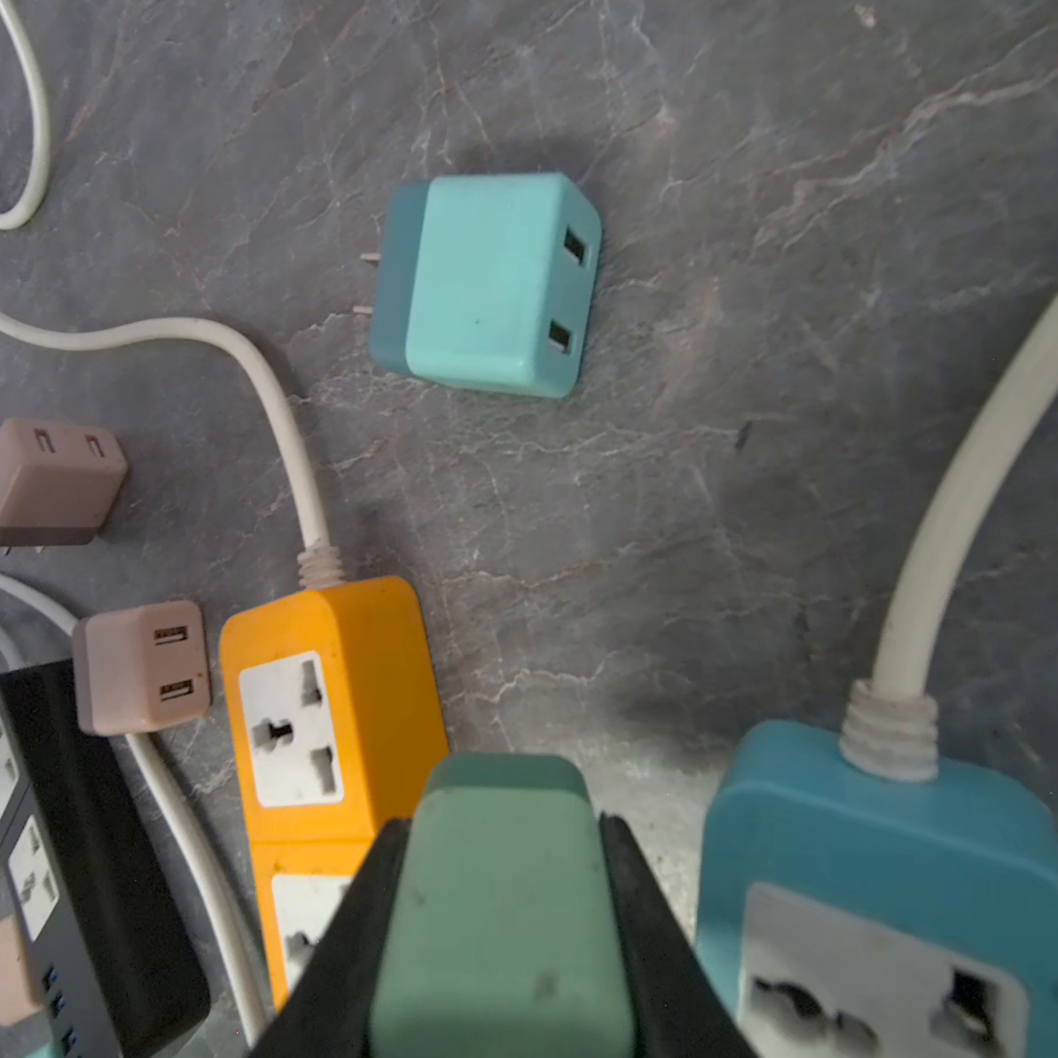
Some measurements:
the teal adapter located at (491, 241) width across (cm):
4.8
